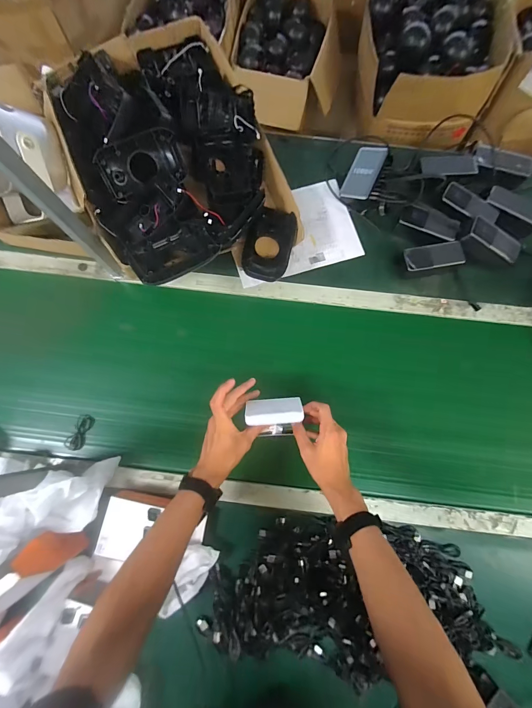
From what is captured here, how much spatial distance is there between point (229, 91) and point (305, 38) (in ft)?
3.52

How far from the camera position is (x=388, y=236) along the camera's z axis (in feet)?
2.40

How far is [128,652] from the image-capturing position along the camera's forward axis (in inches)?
13.54

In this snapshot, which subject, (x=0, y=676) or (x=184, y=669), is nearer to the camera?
(x=0, y=676)

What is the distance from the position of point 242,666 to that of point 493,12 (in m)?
2.44

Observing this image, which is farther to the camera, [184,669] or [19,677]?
[184,669]

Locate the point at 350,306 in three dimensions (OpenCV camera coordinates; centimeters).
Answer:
(19.1, -10.6, 71.3)

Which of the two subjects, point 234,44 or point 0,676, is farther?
point 234,44

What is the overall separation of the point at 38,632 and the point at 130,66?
1100mm

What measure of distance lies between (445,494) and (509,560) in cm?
15.5

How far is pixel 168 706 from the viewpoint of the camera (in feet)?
1.75

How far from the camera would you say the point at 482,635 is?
56.3cm

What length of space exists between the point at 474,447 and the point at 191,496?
1.912ft

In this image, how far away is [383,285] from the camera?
73.0cm

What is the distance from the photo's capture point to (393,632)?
0.35 m

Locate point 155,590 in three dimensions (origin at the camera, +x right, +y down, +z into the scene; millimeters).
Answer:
(-133, 286, 383)

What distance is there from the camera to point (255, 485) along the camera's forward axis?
2.043ft

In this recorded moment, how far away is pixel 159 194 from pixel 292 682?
90.5 centimetres

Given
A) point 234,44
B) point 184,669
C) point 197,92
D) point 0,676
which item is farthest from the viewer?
point 234,44

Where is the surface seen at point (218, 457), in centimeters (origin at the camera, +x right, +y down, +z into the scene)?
(-7.6, 16.6, 50.5)

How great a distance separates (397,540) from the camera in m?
0.59

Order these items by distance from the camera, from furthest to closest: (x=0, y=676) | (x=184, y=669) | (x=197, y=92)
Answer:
(x=197, y=92)
(x=184, y=669)
(x=0, y=676)

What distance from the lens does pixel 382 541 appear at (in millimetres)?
429
